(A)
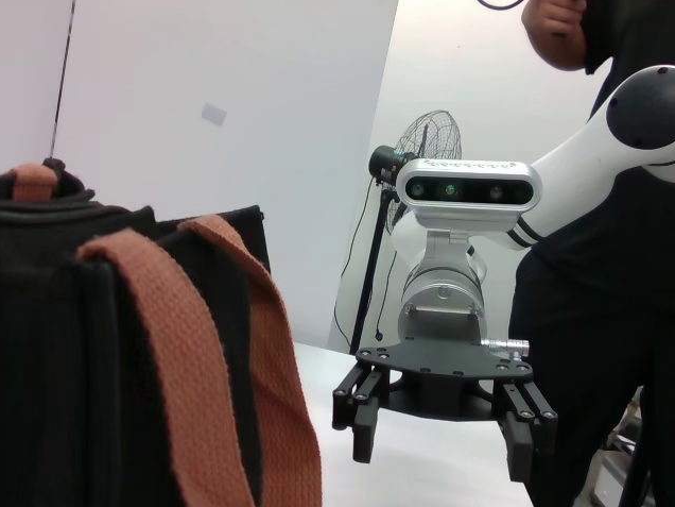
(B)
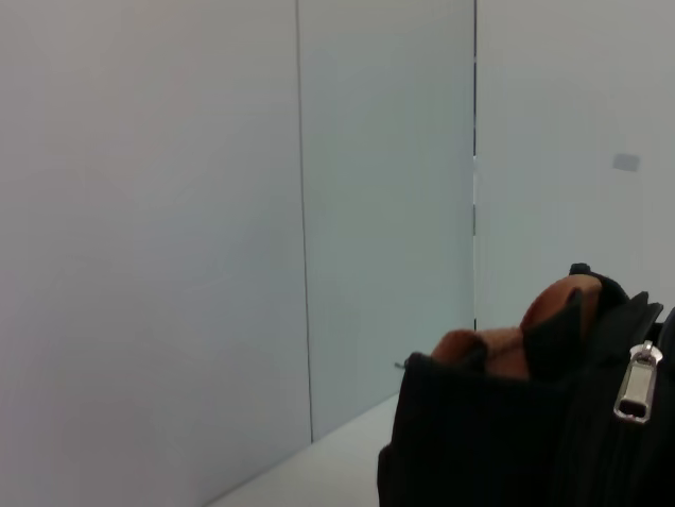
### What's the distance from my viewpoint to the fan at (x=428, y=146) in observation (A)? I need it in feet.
It's about 8.1 ft away.

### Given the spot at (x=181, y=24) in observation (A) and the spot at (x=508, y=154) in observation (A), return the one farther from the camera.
Probably the spot at (x=508, y=154) in observation (A).

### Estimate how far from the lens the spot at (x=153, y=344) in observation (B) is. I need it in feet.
Around 1.6 ft.

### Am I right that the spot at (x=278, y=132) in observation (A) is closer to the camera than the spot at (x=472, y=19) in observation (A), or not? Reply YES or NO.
YES

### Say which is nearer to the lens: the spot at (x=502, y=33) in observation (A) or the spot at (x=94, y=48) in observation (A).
Pretty sure it's the spot at (x=94, y=48) in observation (A).

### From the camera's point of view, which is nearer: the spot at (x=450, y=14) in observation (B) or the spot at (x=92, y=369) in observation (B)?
The spot at (x=92, y=369) in observation (B) is closest.

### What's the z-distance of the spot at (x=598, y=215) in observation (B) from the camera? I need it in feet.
Maybe 2.8 ft.

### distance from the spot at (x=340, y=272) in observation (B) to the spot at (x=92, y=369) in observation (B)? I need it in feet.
It's about 1.0 ft.

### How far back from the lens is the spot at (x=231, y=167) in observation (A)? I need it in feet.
Roughly 2.8 ft from the viewpoint.

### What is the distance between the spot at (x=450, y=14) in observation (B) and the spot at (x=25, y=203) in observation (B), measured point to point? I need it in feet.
Roughly 2.0 ft.

